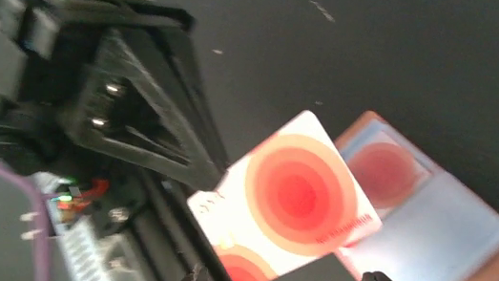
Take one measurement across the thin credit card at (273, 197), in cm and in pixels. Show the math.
Physical size ~ 5.3 cm
Opposite edges: (247, 155), (313, 260)
Size in pixels = sqrt((313 - 247)**2 + (260 - 155)**2) = 124 px
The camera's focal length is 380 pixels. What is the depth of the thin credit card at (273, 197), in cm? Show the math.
Distance from the camera = focal length * physical size / size in pixels = 380 * 5.3 / 124 = 16.2 cm
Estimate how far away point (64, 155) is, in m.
0.366
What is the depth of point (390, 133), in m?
0.301
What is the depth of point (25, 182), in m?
0.493
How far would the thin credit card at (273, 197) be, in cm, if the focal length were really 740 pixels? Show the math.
Distance from the camera = focal length * physical size / size in pixels = 740 * 5.3 / 124 = 31.6 cm
